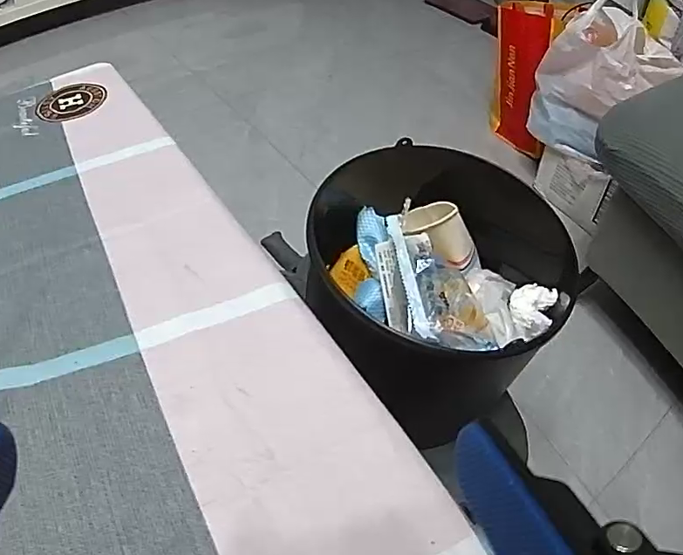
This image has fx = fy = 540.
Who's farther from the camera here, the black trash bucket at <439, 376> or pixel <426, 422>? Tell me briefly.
Pixel <426, 422> is the more distant one.
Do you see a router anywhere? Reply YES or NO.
NO
